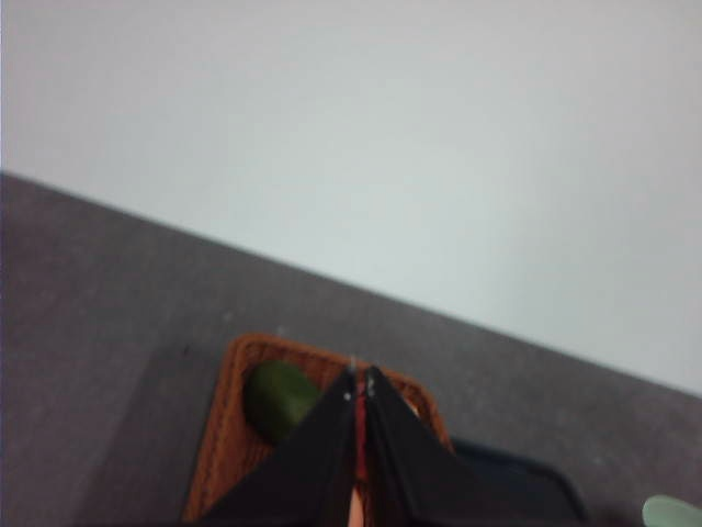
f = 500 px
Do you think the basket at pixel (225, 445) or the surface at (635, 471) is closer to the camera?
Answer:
Looks like the basket at pixel (225, 445).
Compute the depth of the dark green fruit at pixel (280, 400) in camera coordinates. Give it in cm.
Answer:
It's 39.4 centimeters away.
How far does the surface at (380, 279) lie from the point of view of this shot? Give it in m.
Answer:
Looks like 0.811 meters.
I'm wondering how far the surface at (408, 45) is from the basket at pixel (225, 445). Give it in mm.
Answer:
They're about 552 millimeters apart.
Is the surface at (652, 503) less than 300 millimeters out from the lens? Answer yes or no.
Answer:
No.
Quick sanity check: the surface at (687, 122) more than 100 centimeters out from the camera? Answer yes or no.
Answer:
No.
